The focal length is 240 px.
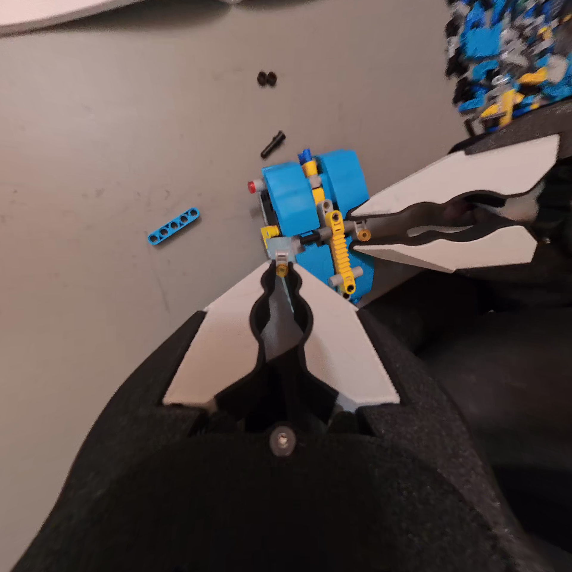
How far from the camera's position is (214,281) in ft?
0.625

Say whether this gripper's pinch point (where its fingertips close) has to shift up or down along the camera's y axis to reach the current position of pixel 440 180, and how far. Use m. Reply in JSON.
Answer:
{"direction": "up", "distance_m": 0.043}

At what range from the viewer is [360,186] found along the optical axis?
156mm

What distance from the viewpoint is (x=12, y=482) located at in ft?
0.521

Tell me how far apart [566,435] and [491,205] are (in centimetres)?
17.1

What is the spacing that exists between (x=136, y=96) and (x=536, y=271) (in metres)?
0.269

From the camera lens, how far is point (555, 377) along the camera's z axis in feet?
0.620

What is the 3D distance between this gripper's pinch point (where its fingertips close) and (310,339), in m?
0.078

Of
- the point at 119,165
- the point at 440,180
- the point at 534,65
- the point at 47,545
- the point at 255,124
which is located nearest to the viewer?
the point at 47,545

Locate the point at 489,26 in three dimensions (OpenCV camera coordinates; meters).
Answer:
(0.221, -0.282, 0.261)

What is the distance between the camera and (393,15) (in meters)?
0.214

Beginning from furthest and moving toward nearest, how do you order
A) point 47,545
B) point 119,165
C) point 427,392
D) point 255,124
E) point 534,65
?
point 534,65 → point 255,124 → point 119,165 → point 427,392 → point 47,545

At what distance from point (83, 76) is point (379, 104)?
0.226 metres

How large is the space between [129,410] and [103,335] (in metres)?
0.136

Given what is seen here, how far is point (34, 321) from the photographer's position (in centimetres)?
15.0

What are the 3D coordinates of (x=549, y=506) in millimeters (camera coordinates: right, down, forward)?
(178, 149, 163)

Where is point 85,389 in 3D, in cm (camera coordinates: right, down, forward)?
(-13.9, 7.2, 16.7)

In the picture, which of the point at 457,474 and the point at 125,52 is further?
the point at 125,52

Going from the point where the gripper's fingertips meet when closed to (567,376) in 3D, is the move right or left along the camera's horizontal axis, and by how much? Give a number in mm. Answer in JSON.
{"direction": "right", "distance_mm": 218}

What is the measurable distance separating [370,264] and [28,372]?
0.237 metres

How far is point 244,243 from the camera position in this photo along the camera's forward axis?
0.195m

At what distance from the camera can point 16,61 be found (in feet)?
0.421

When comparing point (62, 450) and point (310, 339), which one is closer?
point (310, 339)

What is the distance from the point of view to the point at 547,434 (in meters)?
0.173

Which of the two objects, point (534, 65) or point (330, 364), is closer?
point (330, 364)

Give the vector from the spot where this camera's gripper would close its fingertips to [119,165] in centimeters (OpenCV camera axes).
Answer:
(-10.7, -6.3, 0.1)

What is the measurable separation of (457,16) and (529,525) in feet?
1.459
